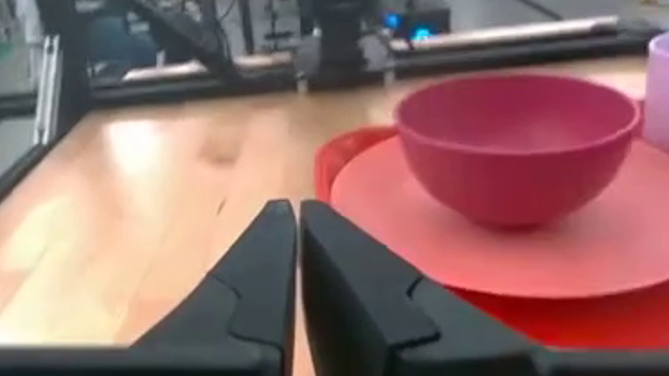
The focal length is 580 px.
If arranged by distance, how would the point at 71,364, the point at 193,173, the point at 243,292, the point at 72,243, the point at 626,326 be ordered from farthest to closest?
the point at 193,173, the point at 72,243, the point at 626,326, the point at 243,292, the point at 71,364

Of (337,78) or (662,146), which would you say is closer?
(662,146)

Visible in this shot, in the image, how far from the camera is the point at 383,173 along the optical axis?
491mm

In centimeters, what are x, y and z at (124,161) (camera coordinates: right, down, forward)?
(-22.0, -2.8, 59.0)

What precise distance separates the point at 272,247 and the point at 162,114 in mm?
665

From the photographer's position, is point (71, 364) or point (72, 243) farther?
point (72, 243)

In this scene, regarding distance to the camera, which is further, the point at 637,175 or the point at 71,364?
the point at 637,175

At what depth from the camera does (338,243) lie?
8.9 cm

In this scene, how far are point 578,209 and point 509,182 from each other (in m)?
0.060

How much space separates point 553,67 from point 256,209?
43.5 centimetres

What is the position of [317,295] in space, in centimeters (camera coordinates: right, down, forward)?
(-0.3, 1.7, 9.4)

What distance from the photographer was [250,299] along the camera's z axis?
2.72 inches

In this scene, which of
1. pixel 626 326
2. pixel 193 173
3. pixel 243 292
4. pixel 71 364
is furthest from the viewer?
pixel 193 173

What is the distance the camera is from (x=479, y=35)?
829 millimetres

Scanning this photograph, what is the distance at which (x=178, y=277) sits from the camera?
40.6cm

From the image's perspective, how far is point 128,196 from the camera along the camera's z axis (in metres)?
0.519

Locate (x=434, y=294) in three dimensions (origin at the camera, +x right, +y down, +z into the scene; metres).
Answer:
(0.012, 0.013, 0.074)

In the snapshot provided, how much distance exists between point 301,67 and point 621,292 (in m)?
0.465

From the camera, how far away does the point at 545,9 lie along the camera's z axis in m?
3.795

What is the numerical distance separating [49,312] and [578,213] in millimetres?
366

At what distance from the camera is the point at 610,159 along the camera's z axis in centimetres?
36.6

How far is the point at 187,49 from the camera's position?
707 mm
